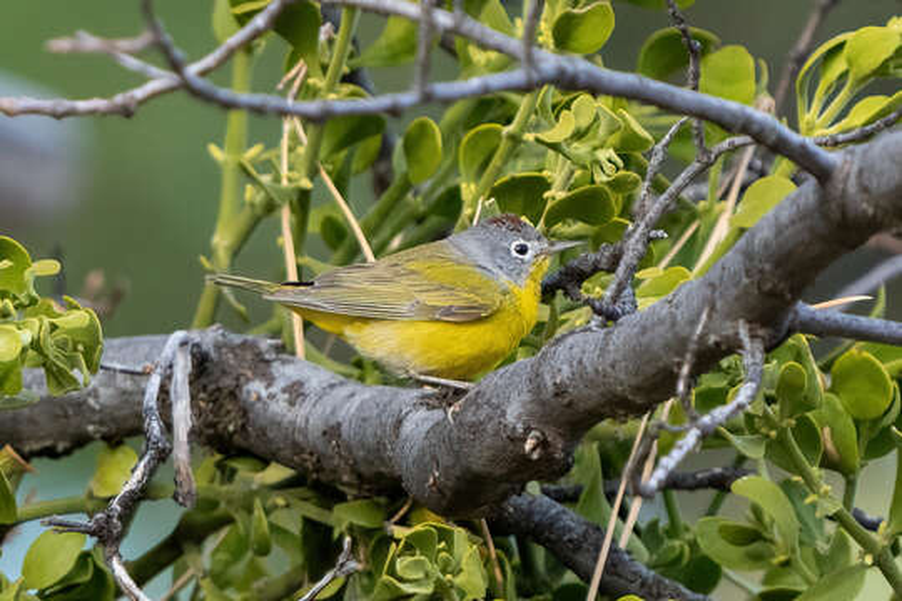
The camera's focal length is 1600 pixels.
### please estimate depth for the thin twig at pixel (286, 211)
514 mm

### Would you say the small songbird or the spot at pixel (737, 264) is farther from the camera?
The small songbird

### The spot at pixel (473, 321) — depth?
552 mm

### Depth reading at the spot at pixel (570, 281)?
410 mm

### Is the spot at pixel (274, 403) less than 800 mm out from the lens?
Yes

